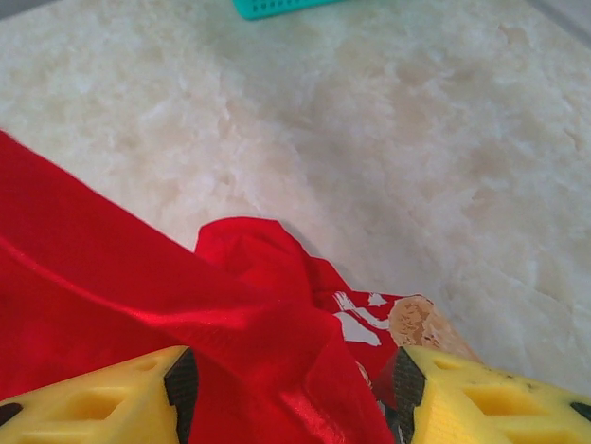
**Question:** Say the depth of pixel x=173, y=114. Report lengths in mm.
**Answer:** 402 mm

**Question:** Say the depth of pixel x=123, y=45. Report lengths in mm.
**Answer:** 451 mm

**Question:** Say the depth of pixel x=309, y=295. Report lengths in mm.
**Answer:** 282 mm

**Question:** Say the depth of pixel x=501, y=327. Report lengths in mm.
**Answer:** 302 mm

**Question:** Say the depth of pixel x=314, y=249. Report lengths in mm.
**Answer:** 334 mm

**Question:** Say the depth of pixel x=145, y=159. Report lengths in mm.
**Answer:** 378 mm

